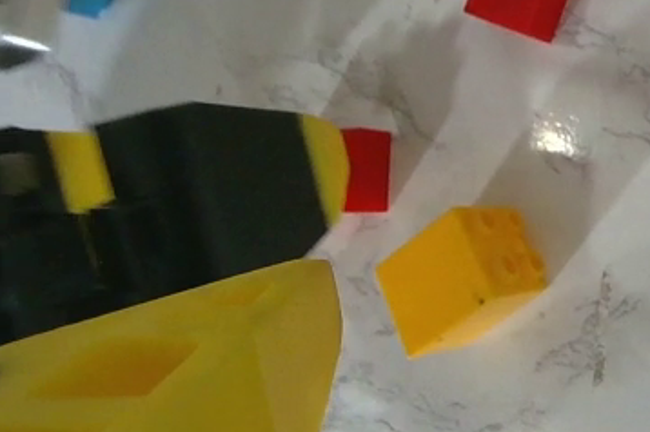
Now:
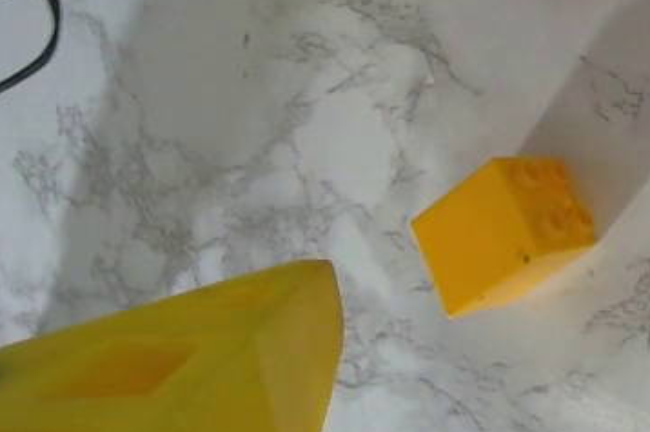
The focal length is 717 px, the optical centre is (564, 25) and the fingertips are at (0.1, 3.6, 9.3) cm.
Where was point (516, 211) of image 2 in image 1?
[472, 256]
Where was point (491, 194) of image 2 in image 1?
[449, 241]
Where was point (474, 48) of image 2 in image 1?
[437, 104]
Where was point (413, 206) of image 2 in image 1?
[376, 252]
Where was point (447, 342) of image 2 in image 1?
[406, 383]
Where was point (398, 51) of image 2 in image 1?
[366, 106]
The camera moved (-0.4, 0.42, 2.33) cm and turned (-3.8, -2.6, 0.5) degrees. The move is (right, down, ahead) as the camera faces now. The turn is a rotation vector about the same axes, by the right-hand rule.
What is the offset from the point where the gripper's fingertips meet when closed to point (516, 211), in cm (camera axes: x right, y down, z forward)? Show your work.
Same point in image 1: (472, 256)
Lens distortion: small
Without the rotation = (472, 256) rotated by (3.8, 2.6, -0.5) degrees = (508, 204)
Shift in x = 508 - 516 = -8 px, too small to triangulate
Depth ≈ 20.0 cm
Right of the camera = (x - centre x) * depth / focal length = (516 - 564) * 20.0 / 717 = -1.3 cm
Down from the camera = (y - centre y) * depth / focal length = (211 - 25) * 20.0 / 717 = 5.2 cm
Offset = (right, down, depth) - fingertips = (-1.3, 5.2, 20.0) - (0.1, 3.6, 9.3) = (-1.4, 1.6, 10.7) cm
Between the fingers? no
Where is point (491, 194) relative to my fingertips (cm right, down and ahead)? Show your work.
Same point in image 1: (449, 241)
Lens distortion: small
Without the rotation = (449, 241) rotated by (3.8, 2.6, -0.5) degrees = (486, 190)
Shift in x = 486 - 491 = -5 px, too small to triangulate
Depth ≈ 20.6 cm
Right of the camera = (x - centre x) * depth / focal length = (491 - 564) * 20.6 / 717 = -2.1 cm
Down from the camera = (y - centre y) * depth / focal length = (194 - 25) * 20.6 / 717 = 4.9 cm
Offset = (right, down, depth) - fingertips = (-2.1, 4.9, 20.6) - (0.1, 3.6, 9.3) = (-2.2, 1.3, 11.3) cm
Between the fingers? no
